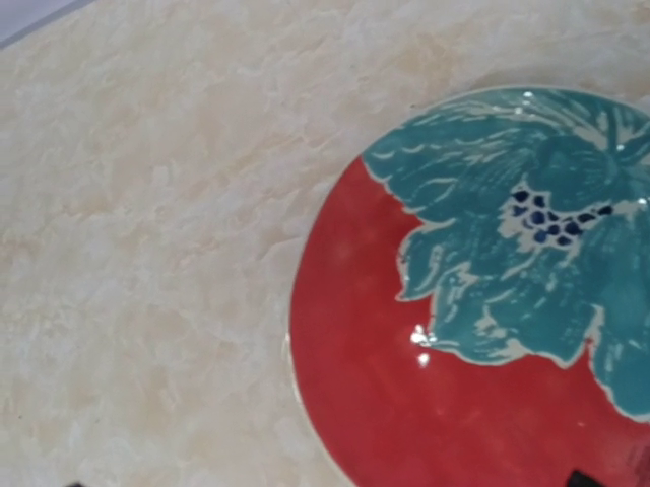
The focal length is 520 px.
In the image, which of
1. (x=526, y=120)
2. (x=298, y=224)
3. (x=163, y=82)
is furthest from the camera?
(x=163, y=82)

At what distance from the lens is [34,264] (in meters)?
0.35

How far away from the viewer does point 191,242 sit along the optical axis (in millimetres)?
307

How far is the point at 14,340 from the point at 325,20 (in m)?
0.31

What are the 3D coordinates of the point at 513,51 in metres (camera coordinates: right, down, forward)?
(0.108, -0.108, 0.270)

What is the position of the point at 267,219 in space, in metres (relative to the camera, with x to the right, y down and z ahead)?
(-0.030, -0.014, 0.293)

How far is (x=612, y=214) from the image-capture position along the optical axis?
218 millimetres

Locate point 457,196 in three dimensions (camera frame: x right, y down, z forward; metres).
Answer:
(0.066, -0.023, 0.245)

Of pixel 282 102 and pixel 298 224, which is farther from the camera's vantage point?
pixel 282 102

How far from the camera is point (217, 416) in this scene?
10.64 inches

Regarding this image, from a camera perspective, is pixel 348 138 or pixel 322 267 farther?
pixel 348 138

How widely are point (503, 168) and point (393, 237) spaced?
0.206 ft

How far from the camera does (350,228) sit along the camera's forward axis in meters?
0.25

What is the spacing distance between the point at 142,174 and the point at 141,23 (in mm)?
140

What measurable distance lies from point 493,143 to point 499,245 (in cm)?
5.0

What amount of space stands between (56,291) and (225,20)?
226 mm

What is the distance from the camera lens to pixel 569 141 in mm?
229

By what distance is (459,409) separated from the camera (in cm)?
22.0

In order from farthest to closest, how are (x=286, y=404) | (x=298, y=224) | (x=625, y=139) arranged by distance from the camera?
1. (x=298, y=224)
2. (x=286, y=404)
3. (x=625, y=139)

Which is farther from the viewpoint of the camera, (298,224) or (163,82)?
(163,82)

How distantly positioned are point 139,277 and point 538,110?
247mm

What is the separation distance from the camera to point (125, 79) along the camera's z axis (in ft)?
1.22

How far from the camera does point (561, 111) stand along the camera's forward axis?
0.23m
